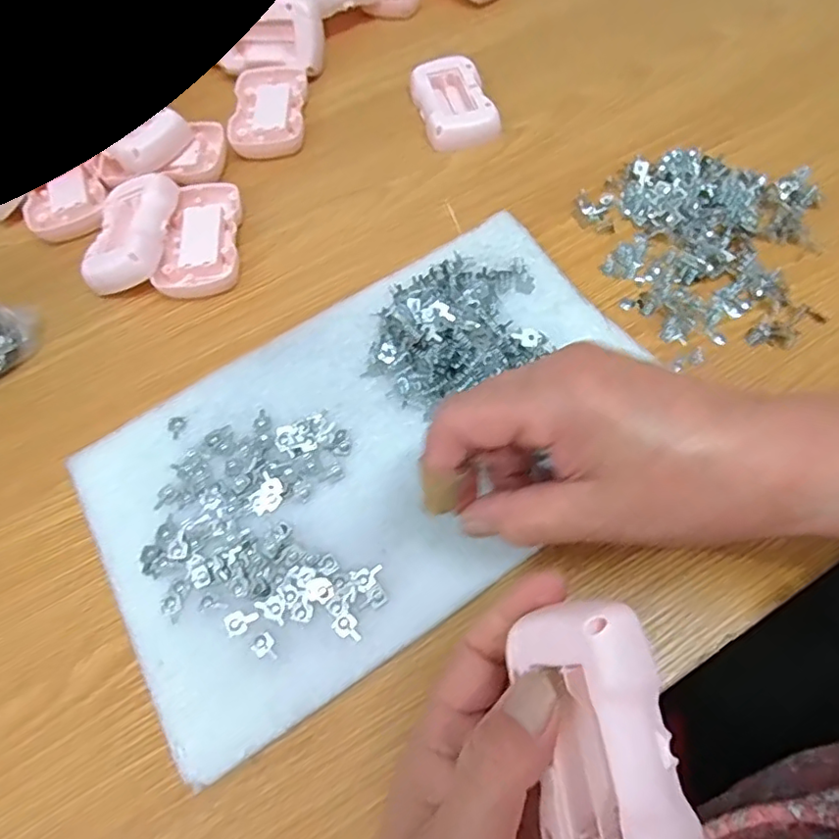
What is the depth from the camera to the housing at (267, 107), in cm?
43.4
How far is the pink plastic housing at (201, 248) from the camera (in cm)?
38.0
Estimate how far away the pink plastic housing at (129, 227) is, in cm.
37.3
